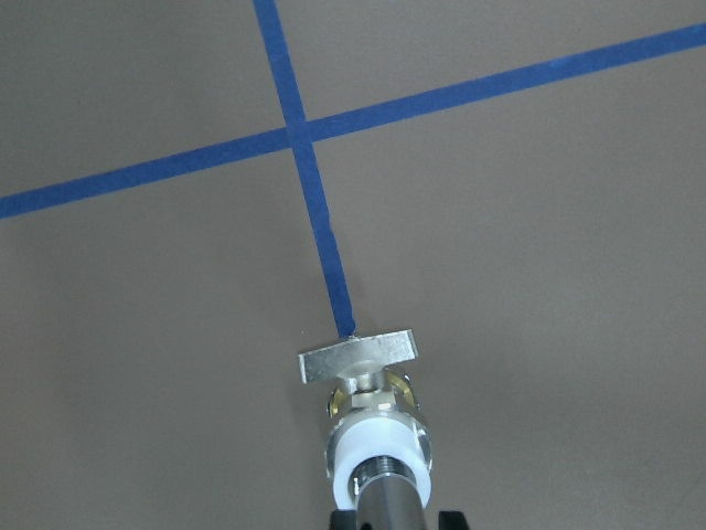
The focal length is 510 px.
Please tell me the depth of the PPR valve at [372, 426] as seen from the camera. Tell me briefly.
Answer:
About 18.6 centimeters from the camera.
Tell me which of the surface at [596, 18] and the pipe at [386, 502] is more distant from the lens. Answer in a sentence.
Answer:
The surface at [596, 18] is deeper.
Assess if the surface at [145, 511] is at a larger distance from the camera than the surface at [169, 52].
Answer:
yes
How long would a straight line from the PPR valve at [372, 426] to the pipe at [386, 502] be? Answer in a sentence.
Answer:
They're about 3.3 centimeters apart.
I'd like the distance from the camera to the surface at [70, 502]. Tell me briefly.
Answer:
About 27.7 centimeters from the camera.
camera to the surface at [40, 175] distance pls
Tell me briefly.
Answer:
Around 24.9 centimeters.
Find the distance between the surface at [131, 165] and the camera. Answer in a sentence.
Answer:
That's 24.8 centimeters.
